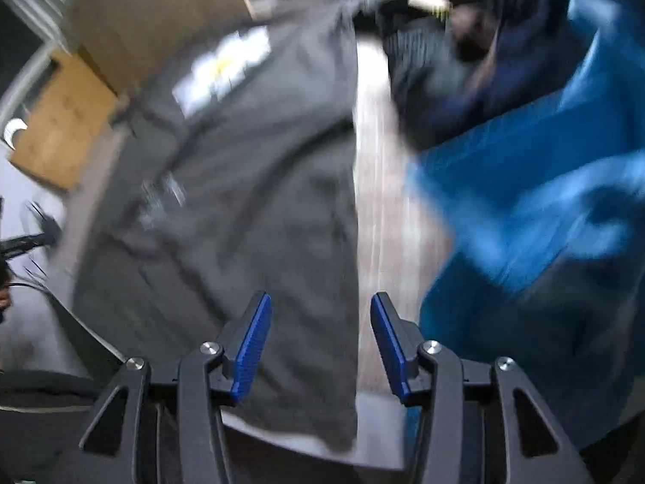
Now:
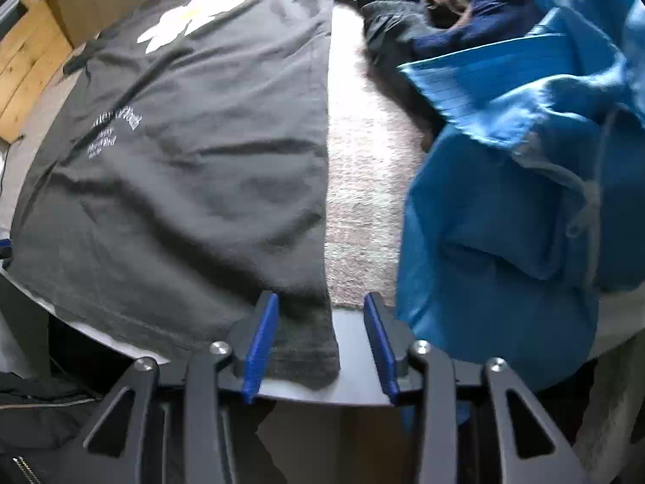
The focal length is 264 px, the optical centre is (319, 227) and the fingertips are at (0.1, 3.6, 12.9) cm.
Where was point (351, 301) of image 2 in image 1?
[374, 383]
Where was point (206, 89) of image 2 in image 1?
[241, 157]
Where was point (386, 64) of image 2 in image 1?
[413, 117]
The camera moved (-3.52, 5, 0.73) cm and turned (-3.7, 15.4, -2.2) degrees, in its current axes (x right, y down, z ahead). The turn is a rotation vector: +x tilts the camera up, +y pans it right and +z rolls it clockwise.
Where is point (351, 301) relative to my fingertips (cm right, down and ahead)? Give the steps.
Match in image 1: (374, 383)
Lens distortion: too large to triangulate
Depth ~ 18.1 cm
Right of the camera ~ 2.3 cm
Down from the camera ~ 5.2 cm
Offset = (right, down, depth) - fingertips = (2.3, 5.2, 18.1) - (0.1, 3.6, 12.9) = (2.2, 1.6, 5.2) cm
Between the fingers? no
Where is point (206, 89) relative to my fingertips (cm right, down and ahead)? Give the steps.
Match in image 1: (241, 157)
Lens distortion: too large to triangulate
Depth ~ 23.3 cm
Right of the camera ~ -11.9 cm
Down from the camera ~ -14.7 cm
Offset = (right, down, depth) - fingertips = (-11.9, -14.7, 23.3) - (0.1, 3.6, 12.9) = (-12.0, -18.3, 10.4) cm
Between the fingers? no
